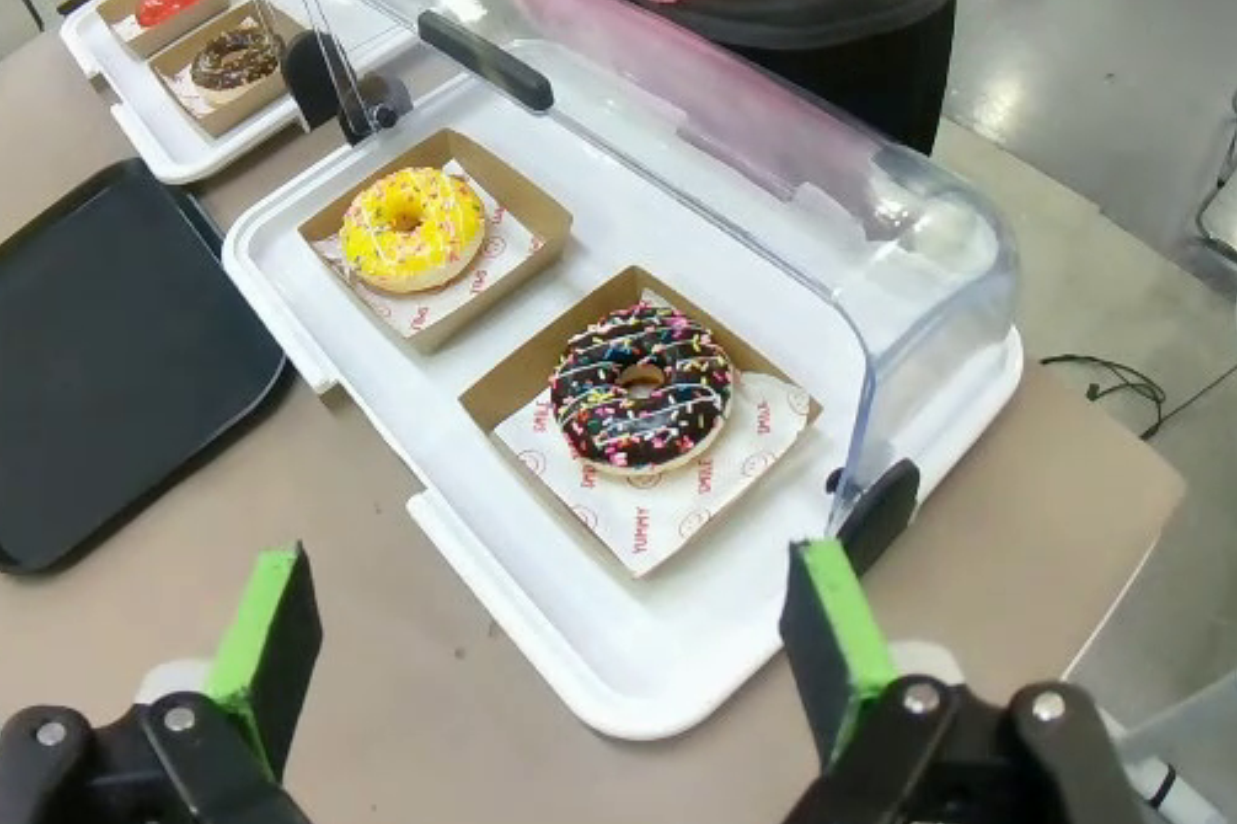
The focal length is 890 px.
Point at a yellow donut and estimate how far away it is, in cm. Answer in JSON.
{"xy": [411, 232], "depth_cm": 54.9}
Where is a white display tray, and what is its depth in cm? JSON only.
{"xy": [648, 653], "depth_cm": 38.4}
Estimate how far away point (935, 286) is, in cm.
28.9
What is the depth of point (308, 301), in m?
0.572
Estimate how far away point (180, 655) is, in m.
0.436
